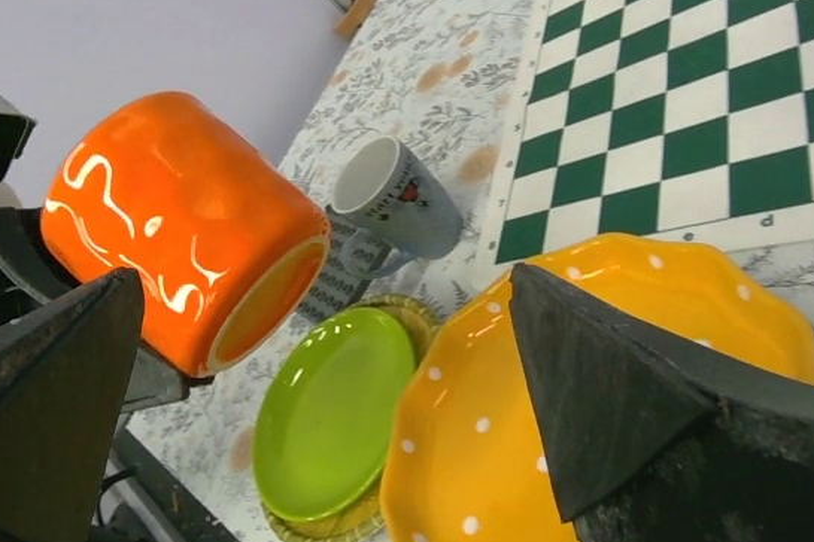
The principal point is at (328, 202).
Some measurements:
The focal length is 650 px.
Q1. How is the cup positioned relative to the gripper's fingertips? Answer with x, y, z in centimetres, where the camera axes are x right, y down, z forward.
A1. -5.4, -1.0, 7.9

